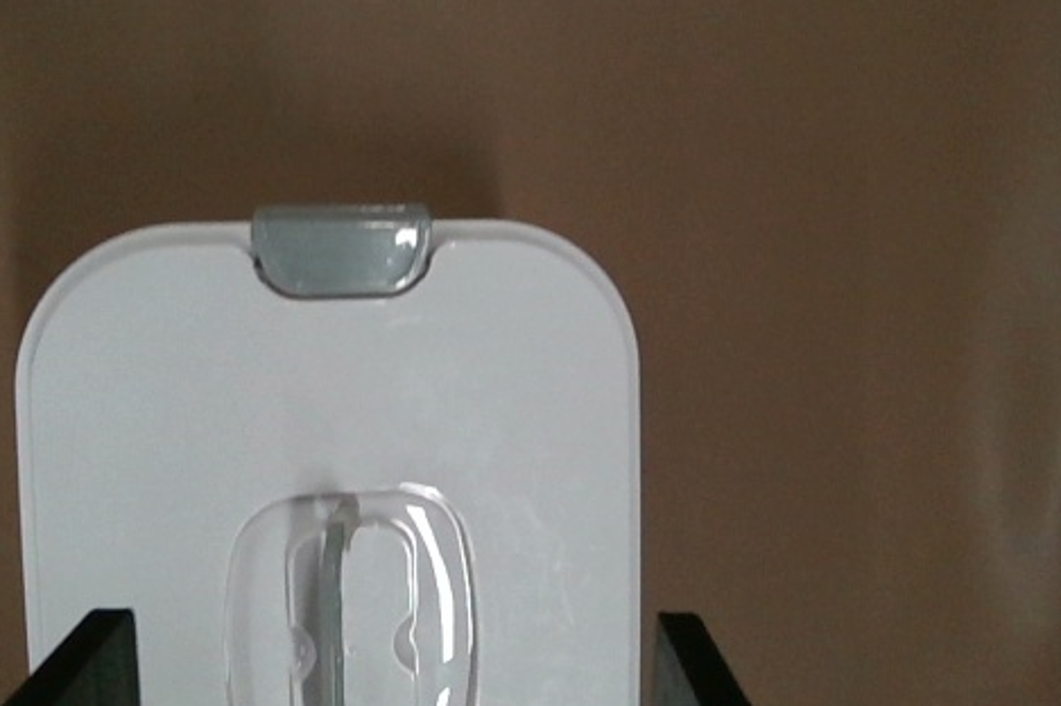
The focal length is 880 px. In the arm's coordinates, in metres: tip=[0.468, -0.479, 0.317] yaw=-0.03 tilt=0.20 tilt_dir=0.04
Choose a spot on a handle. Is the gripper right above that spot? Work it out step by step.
Handle: pixel (333, 659)
Spot straight below the gripper: (335, 464)
Offset right in the picture ≈ -0.003 m
Offset up in the picture ≈ -0.077 m
Picture right, in the arm's axes = (cos(yaw), sin(yaw)) = (cos(-0.03), sin(-0.03)) = (1.000, -0.030)
Picture up, in the arm's axes = (-sin(yaw), cos(yaw)) = (0.030, 1.000)
Move = offset right × picture right + offset up × picture up = -0.003 × (1.000, -0.030) + (-0.077) × (0.030, 1.000) = (-0.005, -0.077) m
New position = tip + move = (0.468, -0.479) + (-0.005, -0.077) = (0.463, -0.556) m
Length of the move = √((-0.005)² + (-0.077)²) = 0.077 m
Lined up (within 0.02 m)? 0.077 ≥ 0.02, so no
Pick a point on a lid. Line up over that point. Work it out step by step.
Lid: pixel (173, 455)
Spot straight below the gripper: (335, 464)
Offset right in the picture ≈ -0.058 m
Offset up in the picture ≈ 0.006 m
Picture right, in the arm's axes = (cos(yaw), sin(yaw)) = (cos(-0.03), sin(-0.03)) = (1.000, -0.030)
Picture up, in the arm's axes = (-sin(yaw), cos(yaw)) = (0.030, 1.000)
Move = offset right × picture right + offset up × picture up = -0.058 × (1.000, -0.030) + 0.006 × (0.030, 1.000) = (-0.058, 0.008) m
New position = tip + move = (0.468, -0.479) + (-0.058, 0.008) = (0.410, -0.471) m
Length of the move = √((-0.058)² + 0.008²) = 0.059 m
Lined up to begin with (within 0.02 m)? 0.059 ≥ 0.02, so no
